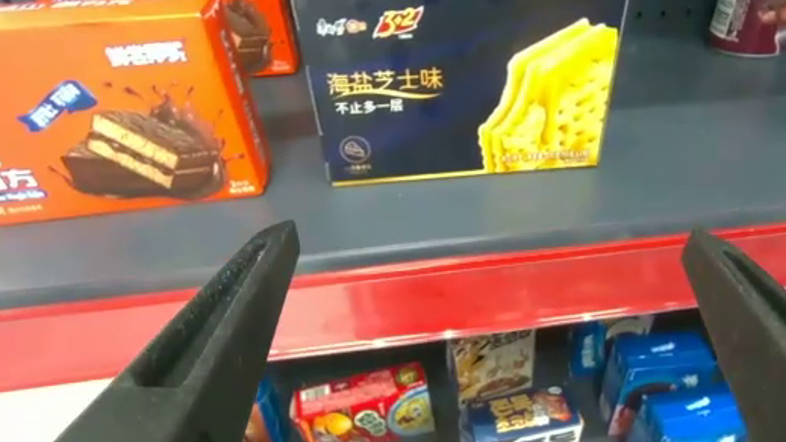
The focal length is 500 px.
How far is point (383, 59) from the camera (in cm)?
24.7
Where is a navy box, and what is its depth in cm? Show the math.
Position in the image: (459, 74)
Opposite edges: (309, 89), (611, 89)
Apparent size = 611 − 309 = 302 px
Real size ≈ 16.0 cm
Depth = focal length × real size ÷ apparent size = 500 × 16.0 ÷ 302 = 26.5 cm
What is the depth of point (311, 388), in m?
0.506
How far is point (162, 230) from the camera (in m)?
0.266
